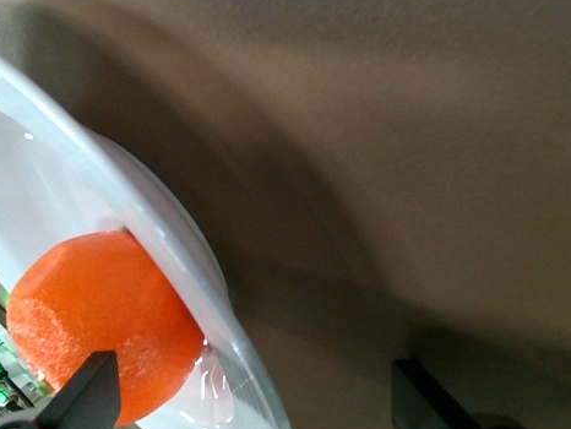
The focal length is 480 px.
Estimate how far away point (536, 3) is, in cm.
6.8
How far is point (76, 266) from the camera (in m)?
0.16
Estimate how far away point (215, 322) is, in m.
0.12
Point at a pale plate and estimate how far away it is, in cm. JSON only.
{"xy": [25, 182], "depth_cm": 20.6}
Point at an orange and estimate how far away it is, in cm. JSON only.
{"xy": [96, 294], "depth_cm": 15.5}
